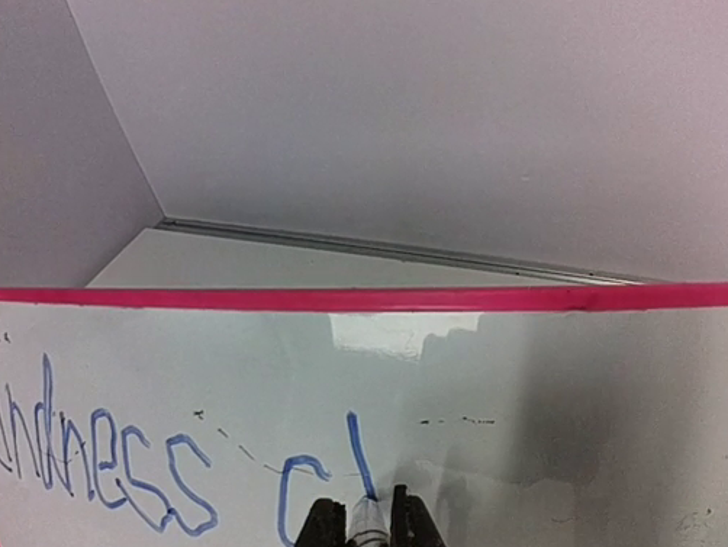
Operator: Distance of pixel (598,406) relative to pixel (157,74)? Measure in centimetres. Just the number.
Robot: 68.6
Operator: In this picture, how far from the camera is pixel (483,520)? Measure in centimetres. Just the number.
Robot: 13.6
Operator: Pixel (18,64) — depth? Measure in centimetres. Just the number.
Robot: 55.5
